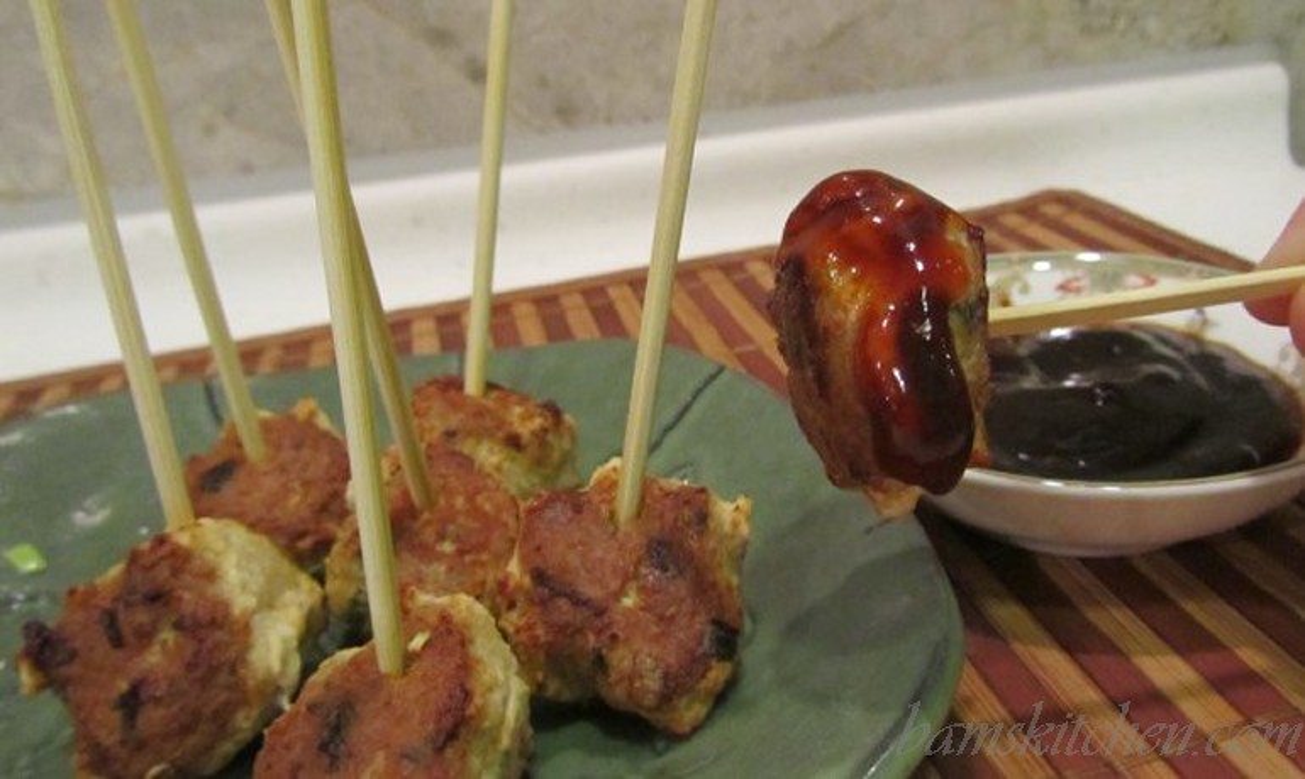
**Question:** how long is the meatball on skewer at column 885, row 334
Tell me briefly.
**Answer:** It's 4cm long.

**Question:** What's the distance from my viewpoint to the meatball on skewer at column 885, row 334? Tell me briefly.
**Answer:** Roughly 21cm.

